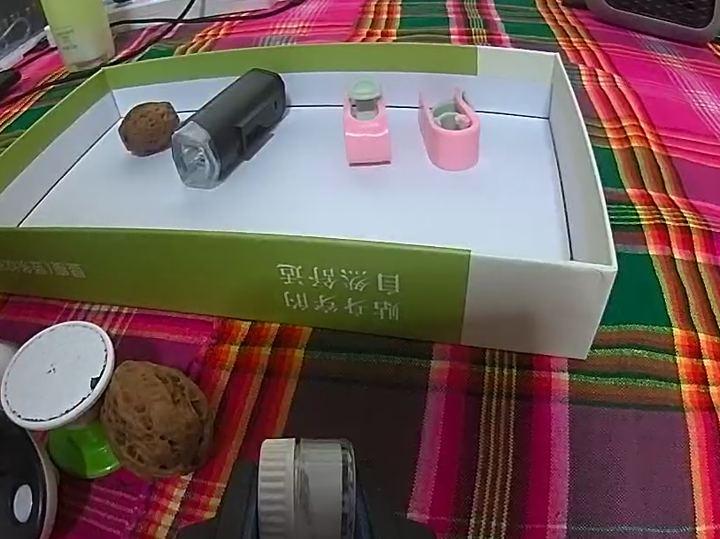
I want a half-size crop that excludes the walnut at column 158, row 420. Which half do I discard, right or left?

left

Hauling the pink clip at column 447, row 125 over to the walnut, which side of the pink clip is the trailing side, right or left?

right

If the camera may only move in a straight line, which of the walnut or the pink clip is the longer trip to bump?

the pink clip

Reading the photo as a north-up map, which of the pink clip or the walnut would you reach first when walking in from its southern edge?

the walnut

